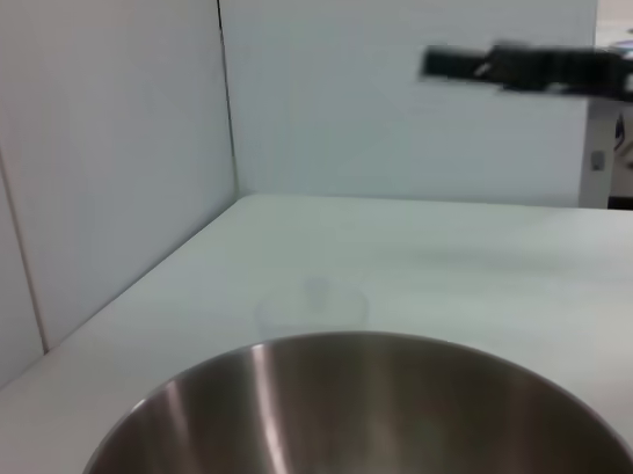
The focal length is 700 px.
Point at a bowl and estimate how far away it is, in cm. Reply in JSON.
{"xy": [371, 429], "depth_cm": 38.3}
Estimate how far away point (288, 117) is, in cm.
84.2
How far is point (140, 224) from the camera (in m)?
0.686
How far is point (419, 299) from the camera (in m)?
0.600
